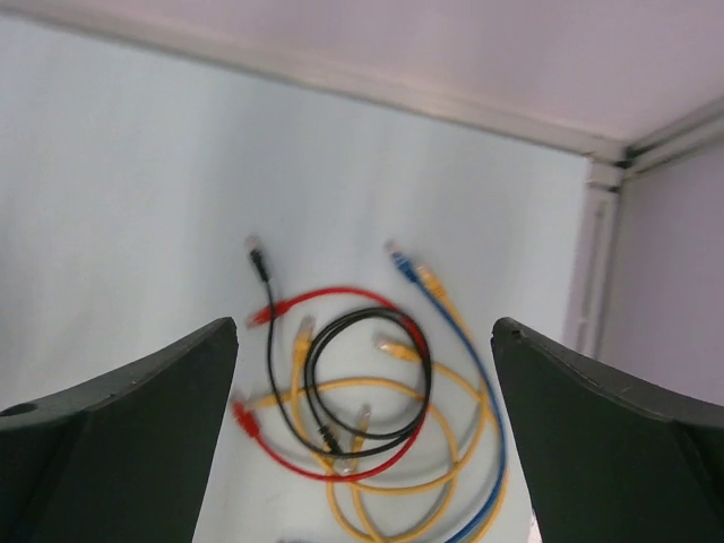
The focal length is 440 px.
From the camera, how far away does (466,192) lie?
46.7 cm

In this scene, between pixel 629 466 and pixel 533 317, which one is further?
pixel 533 317

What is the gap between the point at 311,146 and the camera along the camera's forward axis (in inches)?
17.89

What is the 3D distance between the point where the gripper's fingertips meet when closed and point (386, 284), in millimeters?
297

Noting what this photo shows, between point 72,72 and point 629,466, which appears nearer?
point 629,466

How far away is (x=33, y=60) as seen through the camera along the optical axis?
0.434 m

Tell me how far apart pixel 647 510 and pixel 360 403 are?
0.374m

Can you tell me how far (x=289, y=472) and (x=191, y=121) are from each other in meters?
0.358

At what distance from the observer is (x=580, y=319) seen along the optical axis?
48.0cm

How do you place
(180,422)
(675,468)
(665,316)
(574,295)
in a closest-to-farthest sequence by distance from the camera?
(675,468) → (180,422) → (665,316) → (574,295)

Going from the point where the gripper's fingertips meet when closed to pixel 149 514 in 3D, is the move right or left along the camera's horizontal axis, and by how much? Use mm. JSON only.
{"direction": "left", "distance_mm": 43}

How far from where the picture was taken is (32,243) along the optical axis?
0.415 meters

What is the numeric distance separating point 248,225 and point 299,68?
0.171 metres

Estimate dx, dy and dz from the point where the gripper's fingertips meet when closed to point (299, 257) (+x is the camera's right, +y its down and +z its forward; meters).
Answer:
(-0.066, -0.034, 0.291)

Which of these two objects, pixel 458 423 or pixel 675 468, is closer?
pixel 675 468

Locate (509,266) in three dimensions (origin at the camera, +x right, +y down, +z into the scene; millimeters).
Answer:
(149, -9, 464)

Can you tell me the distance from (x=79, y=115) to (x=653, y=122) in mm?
573

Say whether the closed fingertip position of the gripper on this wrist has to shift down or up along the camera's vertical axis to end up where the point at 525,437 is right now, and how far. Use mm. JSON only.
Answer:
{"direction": "down", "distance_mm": 27}

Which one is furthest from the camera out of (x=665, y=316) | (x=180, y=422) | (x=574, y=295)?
(x=574, y=295)

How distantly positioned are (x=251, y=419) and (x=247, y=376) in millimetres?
40

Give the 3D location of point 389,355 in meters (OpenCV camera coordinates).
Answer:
(0.022, 0.080, 0.439)

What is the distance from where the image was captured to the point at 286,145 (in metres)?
0.452

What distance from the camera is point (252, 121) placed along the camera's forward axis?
17.73 inches

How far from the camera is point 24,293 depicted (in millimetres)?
410

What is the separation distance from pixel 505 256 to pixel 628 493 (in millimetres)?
408

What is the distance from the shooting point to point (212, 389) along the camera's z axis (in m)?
0.125

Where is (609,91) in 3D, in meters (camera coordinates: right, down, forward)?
(0.223, -0.169, 0.403)
